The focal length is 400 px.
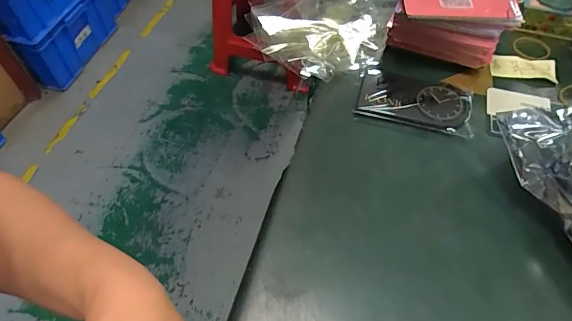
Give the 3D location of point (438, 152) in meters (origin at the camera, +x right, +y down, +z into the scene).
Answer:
(0.117, -0.008, 0.324)

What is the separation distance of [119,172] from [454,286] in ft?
3.601

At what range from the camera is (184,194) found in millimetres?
1161

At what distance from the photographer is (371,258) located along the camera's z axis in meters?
0.286

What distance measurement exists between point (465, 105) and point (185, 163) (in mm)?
994

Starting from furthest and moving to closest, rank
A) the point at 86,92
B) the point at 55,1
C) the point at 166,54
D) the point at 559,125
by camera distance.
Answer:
the point at 166,54, the point at 86,92, the point at 55,1, the point at 559,125

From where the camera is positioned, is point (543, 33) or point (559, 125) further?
point (543, 33)

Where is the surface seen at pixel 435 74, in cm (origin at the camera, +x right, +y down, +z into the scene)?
(13.4, -7.9, 36.8)

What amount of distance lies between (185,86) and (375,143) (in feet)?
3.932

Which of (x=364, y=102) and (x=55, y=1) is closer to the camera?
(x=364, y=102)

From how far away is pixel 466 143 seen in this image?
0.329 meters

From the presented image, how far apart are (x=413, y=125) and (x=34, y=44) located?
1.288 meters

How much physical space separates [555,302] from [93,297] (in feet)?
0.891

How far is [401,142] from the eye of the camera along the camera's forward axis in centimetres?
33.1

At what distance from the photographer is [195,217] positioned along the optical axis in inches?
44.06

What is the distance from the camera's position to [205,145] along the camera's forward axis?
1267 mm

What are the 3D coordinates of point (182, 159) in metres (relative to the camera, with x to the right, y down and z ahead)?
(-0.329, -0.006, 1.229)

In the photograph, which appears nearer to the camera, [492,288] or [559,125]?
[492,288]

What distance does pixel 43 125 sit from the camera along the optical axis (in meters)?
1.301

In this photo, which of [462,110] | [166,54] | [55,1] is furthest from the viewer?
[166,54]

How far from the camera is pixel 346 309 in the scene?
26.8 centimetres

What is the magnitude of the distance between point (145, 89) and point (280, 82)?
49.6 centimetres

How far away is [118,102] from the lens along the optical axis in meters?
1.356
